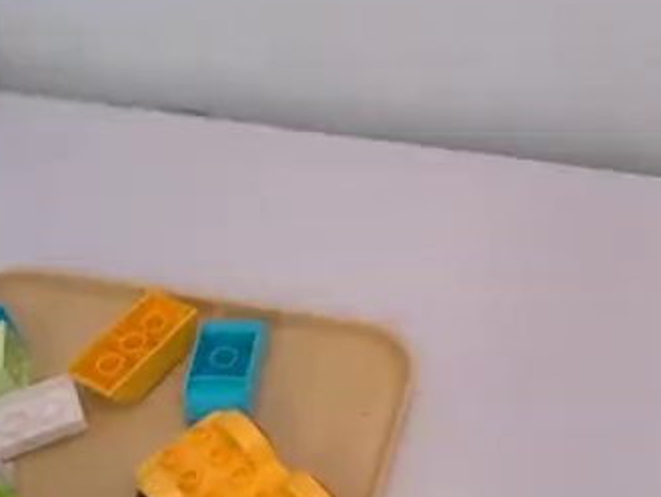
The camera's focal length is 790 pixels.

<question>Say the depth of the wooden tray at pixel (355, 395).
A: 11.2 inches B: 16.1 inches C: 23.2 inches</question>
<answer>B: 16.1 inches</answer>
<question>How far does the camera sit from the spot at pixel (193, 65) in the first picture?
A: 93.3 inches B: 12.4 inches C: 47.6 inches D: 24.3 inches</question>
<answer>D: 24.3 inches</answer>
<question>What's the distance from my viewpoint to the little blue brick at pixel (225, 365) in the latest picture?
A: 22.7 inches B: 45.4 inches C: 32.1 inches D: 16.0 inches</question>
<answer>D: 16.0 inches</answer>
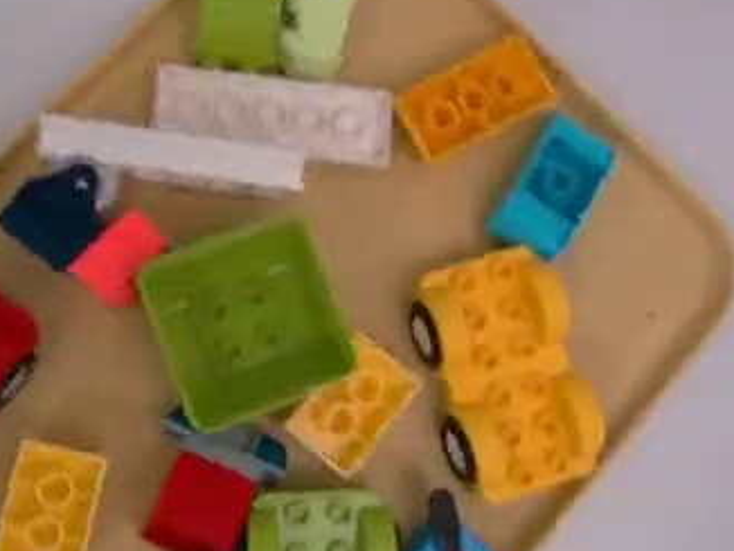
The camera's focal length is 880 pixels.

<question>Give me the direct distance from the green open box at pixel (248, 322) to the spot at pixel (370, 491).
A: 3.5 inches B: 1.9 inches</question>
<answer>A: 3.5 inches</answer>
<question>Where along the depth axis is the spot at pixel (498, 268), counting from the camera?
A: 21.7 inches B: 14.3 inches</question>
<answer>B: 14.3 inches</answer>
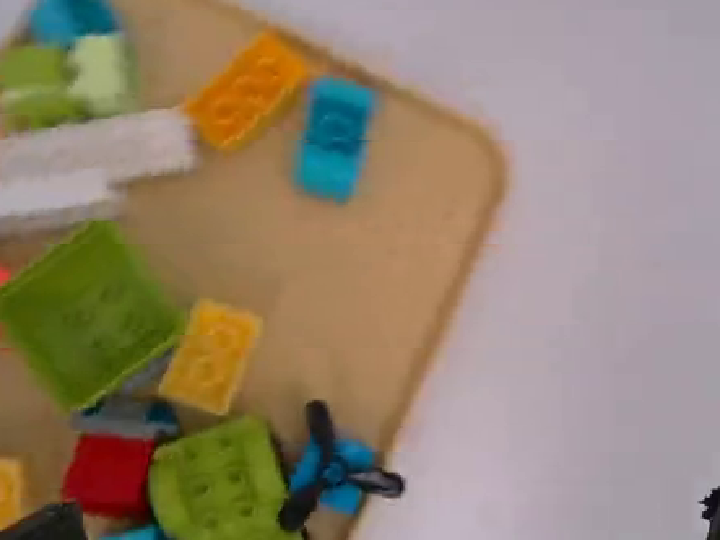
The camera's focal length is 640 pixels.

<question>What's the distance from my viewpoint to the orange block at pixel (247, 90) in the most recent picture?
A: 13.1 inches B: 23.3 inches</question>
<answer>A: 13.1 inches</answer>
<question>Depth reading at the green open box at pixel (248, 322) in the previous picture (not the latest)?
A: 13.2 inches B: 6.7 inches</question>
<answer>A: 13.2 inches</answer>
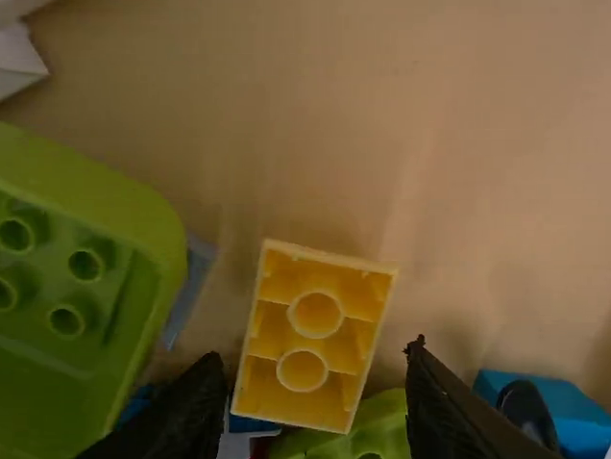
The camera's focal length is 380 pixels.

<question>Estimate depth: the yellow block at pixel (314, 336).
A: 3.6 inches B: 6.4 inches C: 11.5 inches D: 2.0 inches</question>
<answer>A: 3.6 inches</answer>
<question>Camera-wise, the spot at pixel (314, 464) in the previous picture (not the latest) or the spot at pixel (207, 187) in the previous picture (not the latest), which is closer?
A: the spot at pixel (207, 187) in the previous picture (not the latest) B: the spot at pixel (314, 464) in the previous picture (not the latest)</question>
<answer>B: the spot at pixel (314, 464) in the previous picture (not the latest)</answer>
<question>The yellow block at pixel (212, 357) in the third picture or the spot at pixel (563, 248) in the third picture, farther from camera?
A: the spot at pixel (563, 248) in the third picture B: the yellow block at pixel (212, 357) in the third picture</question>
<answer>A: the spot at pixel (563, 248) in the third picture</answer>
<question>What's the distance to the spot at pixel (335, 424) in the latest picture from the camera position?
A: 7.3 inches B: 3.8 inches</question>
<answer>B: 3.8 inches</answer>
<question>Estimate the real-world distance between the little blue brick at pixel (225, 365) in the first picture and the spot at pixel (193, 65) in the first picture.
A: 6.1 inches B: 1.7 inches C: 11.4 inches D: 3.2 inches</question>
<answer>C: 11.4 inches</answer>
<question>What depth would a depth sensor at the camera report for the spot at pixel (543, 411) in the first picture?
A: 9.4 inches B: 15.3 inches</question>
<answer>B: 15.3 inches</answer>
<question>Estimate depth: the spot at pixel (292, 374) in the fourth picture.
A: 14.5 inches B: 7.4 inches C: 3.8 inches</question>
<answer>C: 3.8 inches</answer>
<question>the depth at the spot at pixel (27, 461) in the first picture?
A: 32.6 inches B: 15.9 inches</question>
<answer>B: 15.9 inches</answer>
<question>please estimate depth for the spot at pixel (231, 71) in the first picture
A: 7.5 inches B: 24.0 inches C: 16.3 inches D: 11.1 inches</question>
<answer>B: 24.0 inches</answer>
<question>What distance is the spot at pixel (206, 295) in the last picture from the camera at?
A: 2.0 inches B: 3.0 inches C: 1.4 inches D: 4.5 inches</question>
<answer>D: 4.5 inches</answer>
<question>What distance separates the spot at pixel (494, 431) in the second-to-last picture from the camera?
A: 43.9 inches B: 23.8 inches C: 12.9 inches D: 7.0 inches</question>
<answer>C: 12.9 inches</answer>
